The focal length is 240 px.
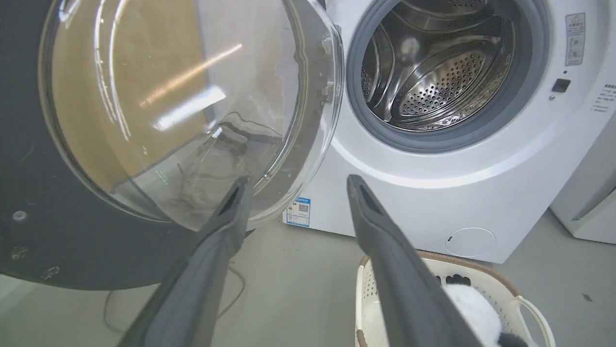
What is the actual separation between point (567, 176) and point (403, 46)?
1.765ft

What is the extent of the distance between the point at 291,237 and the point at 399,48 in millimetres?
674

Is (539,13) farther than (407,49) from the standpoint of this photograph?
No

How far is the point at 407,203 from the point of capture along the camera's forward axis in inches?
22.82

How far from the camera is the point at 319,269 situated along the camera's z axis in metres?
0.632

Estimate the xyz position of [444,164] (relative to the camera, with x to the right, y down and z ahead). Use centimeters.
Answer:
(29.7, -1.8, 52.0)

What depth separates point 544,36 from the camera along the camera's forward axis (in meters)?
0.361

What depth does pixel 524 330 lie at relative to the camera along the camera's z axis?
15.29 inches

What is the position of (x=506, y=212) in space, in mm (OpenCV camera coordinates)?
(449, 89, 534)

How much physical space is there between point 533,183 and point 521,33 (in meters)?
0.294

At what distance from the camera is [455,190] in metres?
0.531

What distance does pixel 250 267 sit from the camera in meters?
0.635

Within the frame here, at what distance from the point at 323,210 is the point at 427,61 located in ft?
1.888

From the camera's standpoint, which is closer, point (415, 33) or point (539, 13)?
point (539, 13)

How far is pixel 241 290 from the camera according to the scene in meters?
0.582

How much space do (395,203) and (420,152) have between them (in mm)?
141

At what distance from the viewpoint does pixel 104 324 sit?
0.500 metres

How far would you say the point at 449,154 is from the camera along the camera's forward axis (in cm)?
50.8

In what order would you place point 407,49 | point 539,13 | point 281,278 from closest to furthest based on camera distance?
1. point 539,13
2. point 281,278
3. point 407,49

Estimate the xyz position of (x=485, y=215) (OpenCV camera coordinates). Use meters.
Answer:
(0.411, 0.097, 0.549)

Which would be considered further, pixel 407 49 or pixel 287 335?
pixel 407 49

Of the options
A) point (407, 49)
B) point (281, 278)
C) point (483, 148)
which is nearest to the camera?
point (483, 148)

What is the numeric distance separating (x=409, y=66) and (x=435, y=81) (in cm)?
9.8
